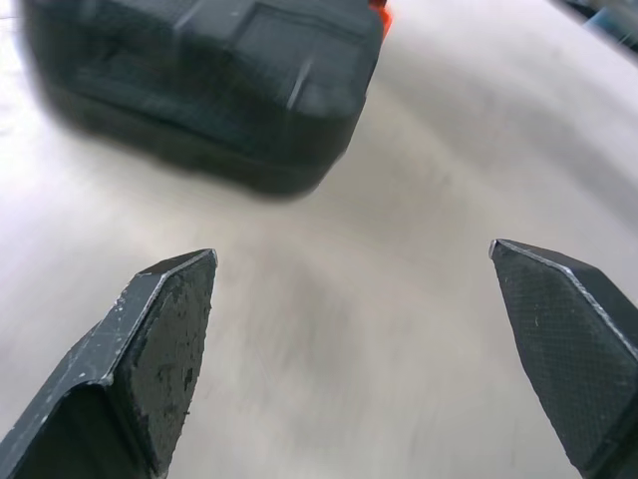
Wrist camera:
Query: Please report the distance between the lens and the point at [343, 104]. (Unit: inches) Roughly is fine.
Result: 6
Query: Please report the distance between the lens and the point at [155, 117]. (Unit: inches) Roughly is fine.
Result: 6
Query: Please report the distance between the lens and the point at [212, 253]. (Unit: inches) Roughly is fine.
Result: 4
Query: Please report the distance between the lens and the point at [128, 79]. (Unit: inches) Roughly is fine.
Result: 6
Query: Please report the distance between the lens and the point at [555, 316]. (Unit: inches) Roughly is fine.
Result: 3
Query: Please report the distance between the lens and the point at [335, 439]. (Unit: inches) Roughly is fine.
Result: 5
